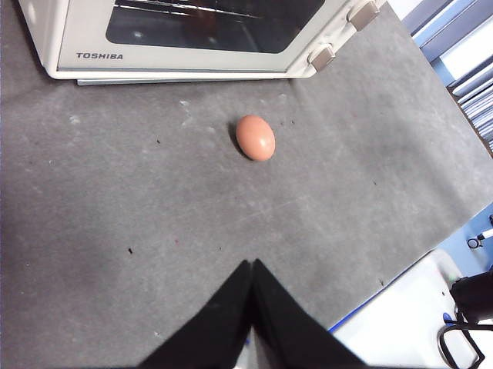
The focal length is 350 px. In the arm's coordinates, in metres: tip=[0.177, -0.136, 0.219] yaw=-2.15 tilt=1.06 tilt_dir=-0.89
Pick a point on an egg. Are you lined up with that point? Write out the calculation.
Egg: at (256, 137)
Spot straight below the gripper: (126, 360)
Offset right in the image ≈ 0.094 m
Offset up in the image ≈ 0.240 m
Image right, in the arm's axes = (cos(yaw), sin(yaw)) = (cos(-2.15), sin(-2.15)) = (-0.547, -0.837)
Image up, in the arm's axes = (-sin(yaw), cos(yaw)) = (0.837, -0.547)
Move = offset right × image right + offset up × image up = 0.094 × (-0.547, -0.837) + 0.240 × (0.837, -0.547) = (0.149, -0.210) m
Target = tip + move = (0.177, -0.136) + (0.149, -0.210) = (0.326, -0.346) m
Length of the move = √(0.149² + (-0.210)²) = 0.257 m
Lined up (within 0.02 m)? 0.257 ≥ 0.02, so no
